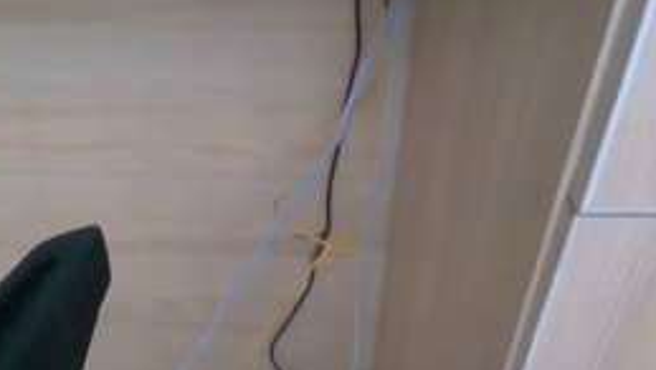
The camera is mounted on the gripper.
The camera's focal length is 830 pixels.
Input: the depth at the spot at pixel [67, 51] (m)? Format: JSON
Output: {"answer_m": 0.880}
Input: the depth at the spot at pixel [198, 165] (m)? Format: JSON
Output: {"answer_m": 0.977}
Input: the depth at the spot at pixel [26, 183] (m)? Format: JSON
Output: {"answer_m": 0.989}
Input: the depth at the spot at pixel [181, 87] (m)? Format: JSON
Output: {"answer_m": 0.910}
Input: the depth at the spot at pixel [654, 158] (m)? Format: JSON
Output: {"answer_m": 0.413}
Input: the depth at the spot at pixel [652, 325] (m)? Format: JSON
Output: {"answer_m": 0.475}
